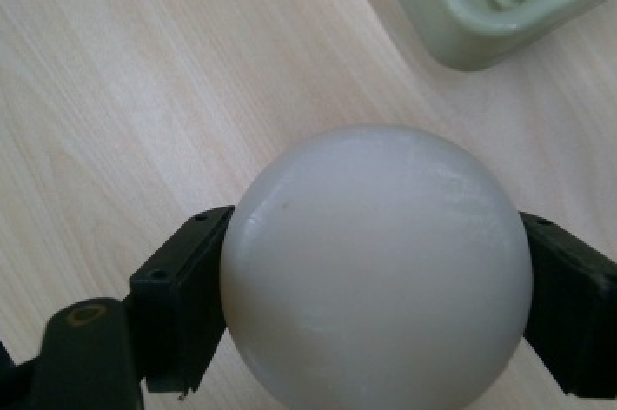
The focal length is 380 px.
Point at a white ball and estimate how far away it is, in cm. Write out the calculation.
Pixel: (378, 285)
Edges: (223, 268), (530, 268)
Size in pixels = 530 - 223 = 307 px
Physical size ≈ 6.2 cm
Distance = focal length × physical size / size in pixels = 380 × 6.2 / 307 = 7.7 cm
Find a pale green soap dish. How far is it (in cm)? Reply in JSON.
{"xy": [473, 25], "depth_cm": 12.0}
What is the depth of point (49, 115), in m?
0.17
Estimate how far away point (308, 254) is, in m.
0.07
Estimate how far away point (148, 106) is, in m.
0.16
